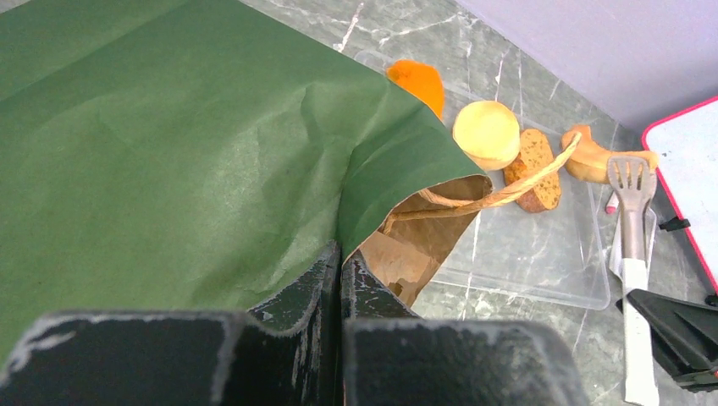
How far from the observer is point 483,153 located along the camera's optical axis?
400 millimetres

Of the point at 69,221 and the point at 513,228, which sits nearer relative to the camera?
the point at 69,221

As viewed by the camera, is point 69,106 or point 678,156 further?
point 678,156

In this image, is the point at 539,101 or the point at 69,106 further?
the point at 539,101

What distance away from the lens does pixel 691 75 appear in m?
0.55

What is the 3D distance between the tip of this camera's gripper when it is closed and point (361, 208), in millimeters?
18

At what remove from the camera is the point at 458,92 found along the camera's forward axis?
47.9 cm

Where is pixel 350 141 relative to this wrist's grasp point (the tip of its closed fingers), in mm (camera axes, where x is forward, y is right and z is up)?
(48, 2, 52)

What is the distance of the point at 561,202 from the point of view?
51.0cm

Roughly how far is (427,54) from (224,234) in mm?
380

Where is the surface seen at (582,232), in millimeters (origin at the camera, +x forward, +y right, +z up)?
(512, 316, -38)

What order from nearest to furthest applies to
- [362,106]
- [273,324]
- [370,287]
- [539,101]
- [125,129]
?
1. [273,324]
2. [370,287]
3. [362,106]
4. [125,129]
5. [539,101]

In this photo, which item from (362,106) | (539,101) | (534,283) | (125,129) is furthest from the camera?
(539,101)

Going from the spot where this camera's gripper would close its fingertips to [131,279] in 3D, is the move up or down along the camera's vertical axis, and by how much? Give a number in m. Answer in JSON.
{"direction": "down", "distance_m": 0.024}

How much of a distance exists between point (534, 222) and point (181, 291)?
0.43m

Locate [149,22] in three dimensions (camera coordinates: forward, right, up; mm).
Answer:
(245, -142, 124)

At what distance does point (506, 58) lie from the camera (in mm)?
550

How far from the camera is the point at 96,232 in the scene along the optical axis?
0.679 feet

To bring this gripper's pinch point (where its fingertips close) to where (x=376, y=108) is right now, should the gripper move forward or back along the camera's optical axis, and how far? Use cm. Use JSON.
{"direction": "forward", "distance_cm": 4.8}

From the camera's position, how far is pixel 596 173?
1.525 ft

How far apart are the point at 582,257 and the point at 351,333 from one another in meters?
0.56

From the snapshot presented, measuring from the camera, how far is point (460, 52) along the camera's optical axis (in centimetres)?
50.6

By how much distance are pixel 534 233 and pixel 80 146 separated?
471mm

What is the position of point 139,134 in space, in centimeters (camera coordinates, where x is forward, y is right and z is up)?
(21.8, -13.2, 4.3)

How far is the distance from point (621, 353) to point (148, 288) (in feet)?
1.83

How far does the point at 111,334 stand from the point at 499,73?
1.922 ft

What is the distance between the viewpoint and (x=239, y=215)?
0.21m
